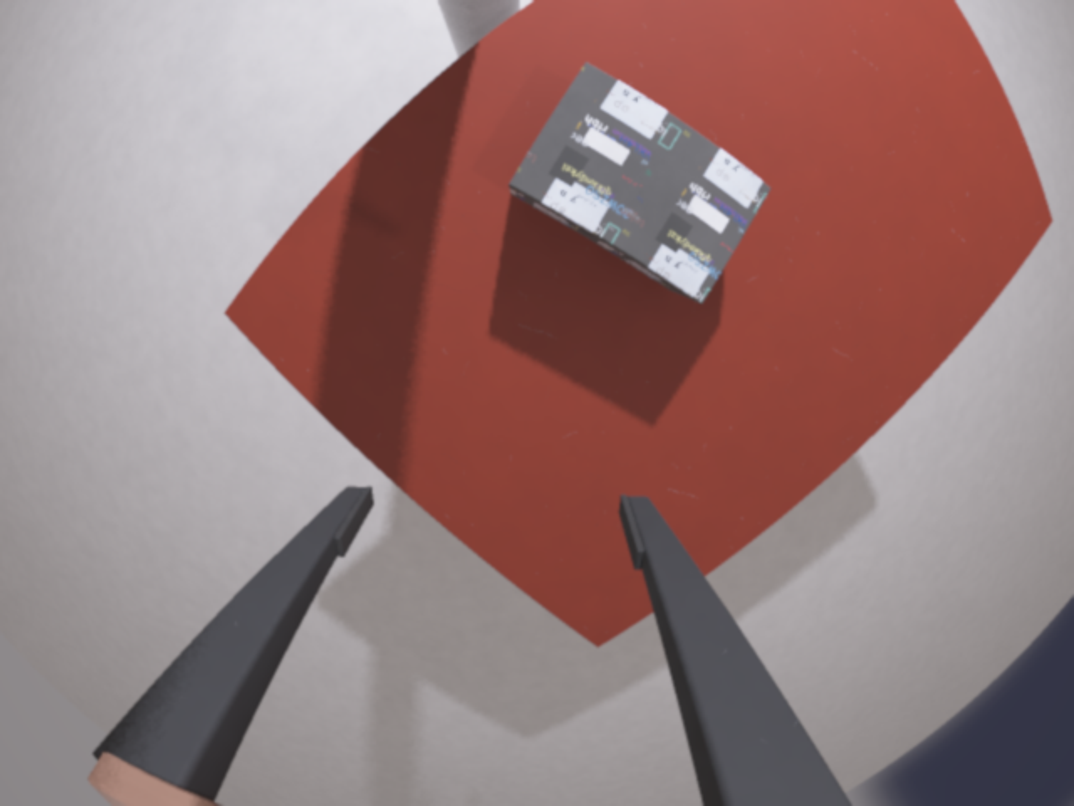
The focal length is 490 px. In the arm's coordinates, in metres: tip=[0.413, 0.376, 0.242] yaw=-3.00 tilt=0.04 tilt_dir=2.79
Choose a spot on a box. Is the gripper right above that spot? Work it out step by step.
Box: at (640, 183)
Where the gripper would land: (510, 313)
Gap right in the picture ≈ 0.087 m
Gap up in the picture ≈ 0.109 m
Picture right, in the arm's axes = (cos(yaw), sin(yaw)) = (cos(-3.00), sin(-3.00)) = (-0.990, -0.141)
Picture up, in the arm's axes = (-sin(yaw), cos(yaw)) = (0.141, -0.990)
Move = gap right * picture right + gap up * picture up = 0.087 * (-0.990, -0.141) + 0.109 * (0.141, -0.990) = (-0.071, -0.120) m
New position = tip + move = (0.413, 0.376) + (-0.071, -0.120) = (0.342, 0.256) m
Length of the move = sqrt((-0.071)^2 + (-0.120)^2) = 0.139 m
Lined up (within 0.02 m)? 0.139 >= 0.02, so no
